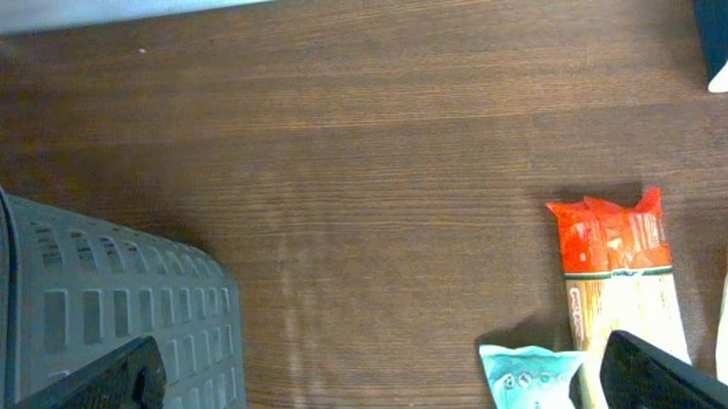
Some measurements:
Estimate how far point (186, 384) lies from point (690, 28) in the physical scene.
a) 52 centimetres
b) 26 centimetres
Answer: a
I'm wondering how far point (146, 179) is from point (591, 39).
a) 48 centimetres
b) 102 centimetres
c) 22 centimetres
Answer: a
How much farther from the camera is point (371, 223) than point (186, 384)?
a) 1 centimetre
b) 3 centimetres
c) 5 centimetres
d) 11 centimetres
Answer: d
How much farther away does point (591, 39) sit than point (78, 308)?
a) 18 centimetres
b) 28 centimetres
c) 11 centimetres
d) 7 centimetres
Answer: a
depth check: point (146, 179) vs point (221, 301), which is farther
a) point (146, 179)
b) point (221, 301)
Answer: a
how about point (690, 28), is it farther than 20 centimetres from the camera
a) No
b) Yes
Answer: b
